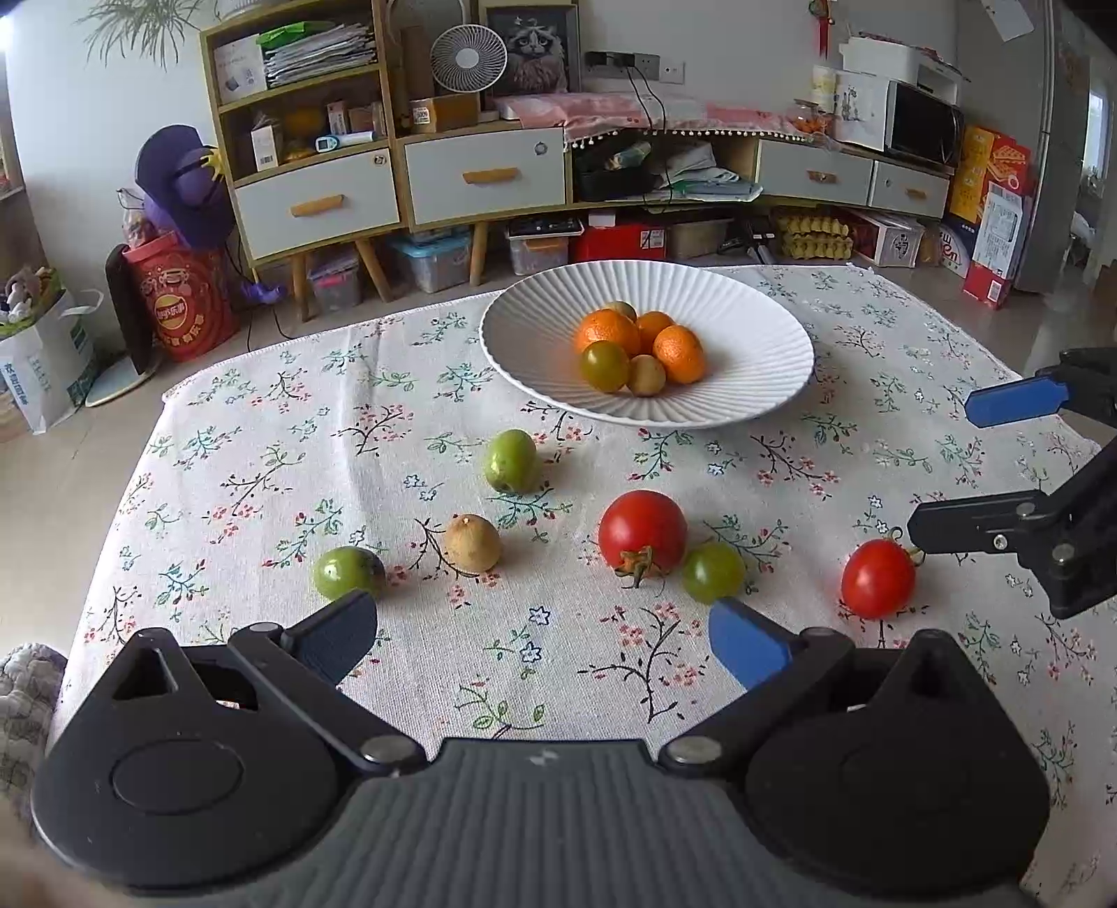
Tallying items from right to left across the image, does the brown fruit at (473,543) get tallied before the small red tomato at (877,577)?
no
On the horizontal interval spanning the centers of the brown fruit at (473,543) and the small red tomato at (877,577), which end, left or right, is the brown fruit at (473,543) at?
left
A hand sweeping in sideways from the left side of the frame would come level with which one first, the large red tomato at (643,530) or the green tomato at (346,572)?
the green tomato
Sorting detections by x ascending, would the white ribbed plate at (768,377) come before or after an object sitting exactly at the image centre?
after
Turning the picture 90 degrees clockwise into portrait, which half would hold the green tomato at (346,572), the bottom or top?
top
